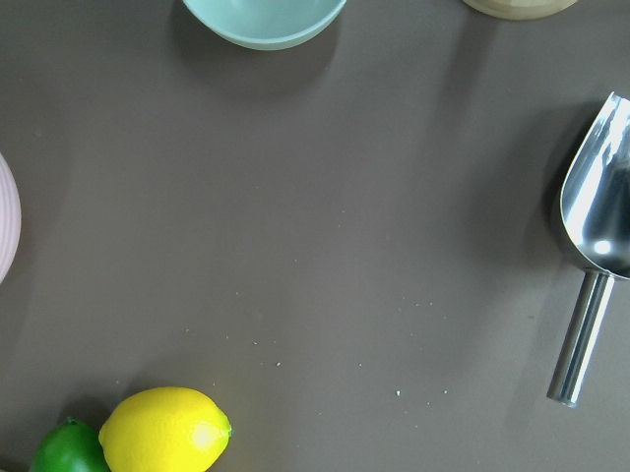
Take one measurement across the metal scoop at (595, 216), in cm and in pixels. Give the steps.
Physical size ≈ 19.3 cm
Endpoints: (586, 370), (602, 107)
Size in pixels = √((602 - 586)² + (370 - 107)²) = 263 px
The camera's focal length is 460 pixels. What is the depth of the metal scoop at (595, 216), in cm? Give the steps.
Distance from the camera = focal length × physical size / size in pixels = 460 × 19.3 / 263 = 33.8 cm
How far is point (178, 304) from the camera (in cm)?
36.7
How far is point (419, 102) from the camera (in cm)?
36.6
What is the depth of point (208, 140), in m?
0.37
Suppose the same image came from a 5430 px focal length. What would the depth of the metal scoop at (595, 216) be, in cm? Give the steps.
Distance from the camera = focal length × physical size / size in pixels = 5430 × 19.3 / 263 = 398.5 cm
